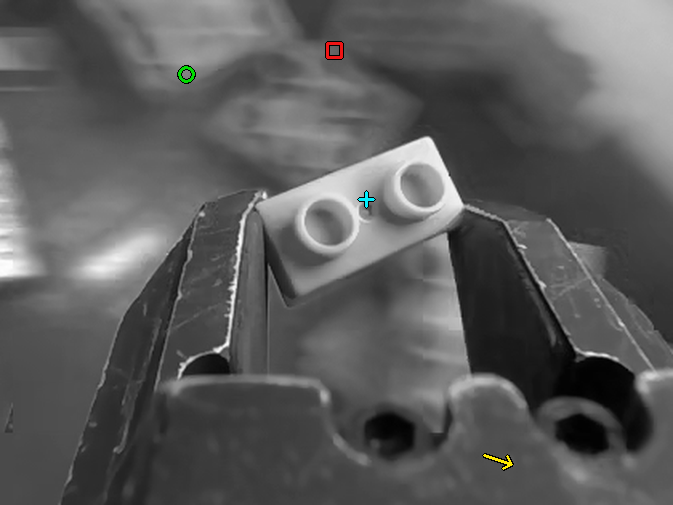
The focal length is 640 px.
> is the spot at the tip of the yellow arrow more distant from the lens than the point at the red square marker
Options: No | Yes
No
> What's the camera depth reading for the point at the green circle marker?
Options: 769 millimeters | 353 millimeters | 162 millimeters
162 millimeters
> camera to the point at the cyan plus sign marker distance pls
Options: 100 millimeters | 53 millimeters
100 millimeters
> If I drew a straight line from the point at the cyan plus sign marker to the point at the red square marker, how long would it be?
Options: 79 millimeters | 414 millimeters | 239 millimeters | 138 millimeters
79 millimeters
